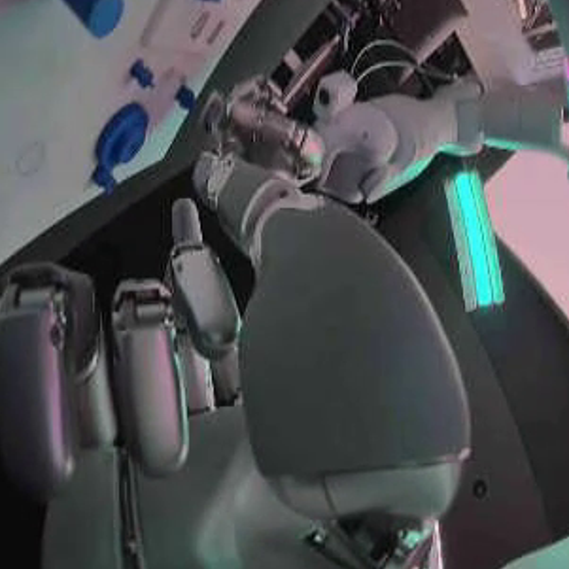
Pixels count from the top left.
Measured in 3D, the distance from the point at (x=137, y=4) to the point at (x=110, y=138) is 0.101 m.
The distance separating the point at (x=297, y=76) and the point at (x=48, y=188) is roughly 1.641 m.
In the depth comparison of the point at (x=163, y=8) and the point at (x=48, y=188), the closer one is the point at (x=163, y=8).
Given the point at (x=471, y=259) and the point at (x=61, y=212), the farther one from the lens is the point at (x=471, y=259).
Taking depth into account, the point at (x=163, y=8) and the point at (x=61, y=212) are 0.185 m apart.
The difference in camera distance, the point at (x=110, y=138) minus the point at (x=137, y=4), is 0.069 m.
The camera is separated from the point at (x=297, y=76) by 1.414 m.
